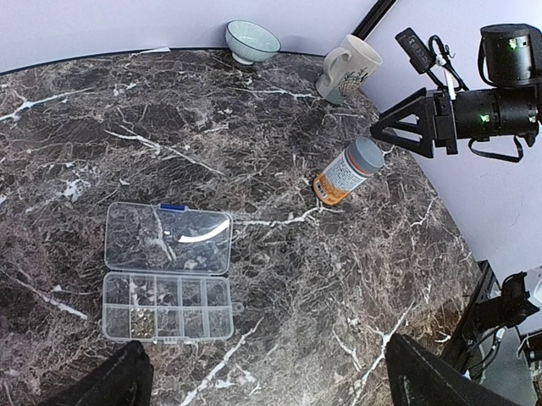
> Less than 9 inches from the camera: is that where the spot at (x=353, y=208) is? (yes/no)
no
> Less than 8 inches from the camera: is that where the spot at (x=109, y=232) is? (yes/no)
no
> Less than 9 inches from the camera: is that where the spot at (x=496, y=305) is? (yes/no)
no
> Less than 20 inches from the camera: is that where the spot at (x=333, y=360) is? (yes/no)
yes
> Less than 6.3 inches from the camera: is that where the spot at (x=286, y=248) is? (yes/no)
no
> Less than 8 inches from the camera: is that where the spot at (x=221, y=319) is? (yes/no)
no
